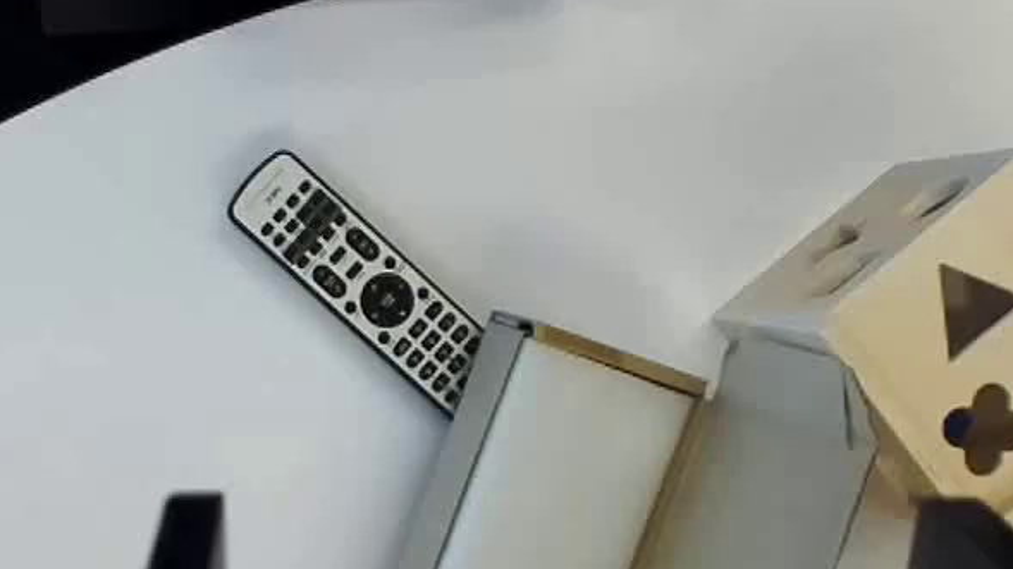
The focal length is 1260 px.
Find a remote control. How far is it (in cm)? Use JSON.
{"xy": [289, 208], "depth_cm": 69.4}
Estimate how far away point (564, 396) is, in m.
0.683
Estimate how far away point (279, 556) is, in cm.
73.1
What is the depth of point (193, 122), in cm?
70.0
